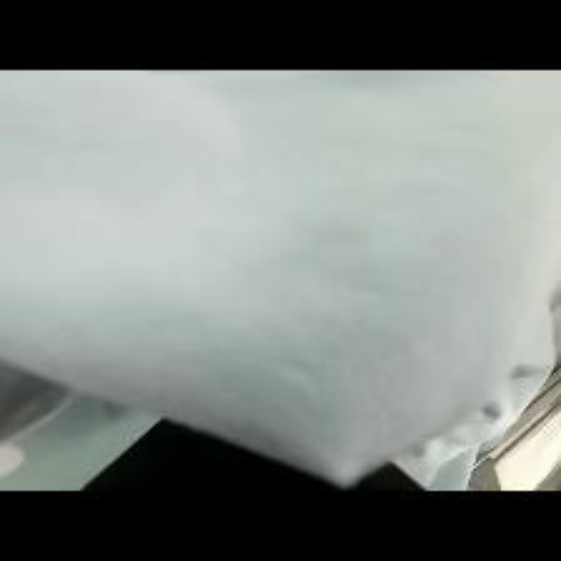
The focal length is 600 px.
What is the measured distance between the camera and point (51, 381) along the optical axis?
7.47 inches

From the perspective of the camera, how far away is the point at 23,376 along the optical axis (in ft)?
0.603

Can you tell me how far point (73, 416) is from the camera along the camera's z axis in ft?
0.654

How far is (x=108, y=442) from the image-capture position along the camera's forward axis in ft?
0.693

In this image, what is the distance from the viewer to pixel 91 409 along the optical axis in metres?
0.202

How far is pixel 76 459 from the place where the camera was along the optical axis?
207 millimetres

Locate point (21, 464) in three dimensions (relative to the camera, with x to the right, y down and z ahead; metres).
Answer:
(-0.077, 0.056, 0.194)

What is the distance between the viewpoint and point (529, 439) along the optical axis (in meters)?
0.432

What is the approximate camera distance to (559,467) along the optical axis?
0.488 metres

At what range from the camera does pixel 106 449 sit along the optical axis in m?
0.212
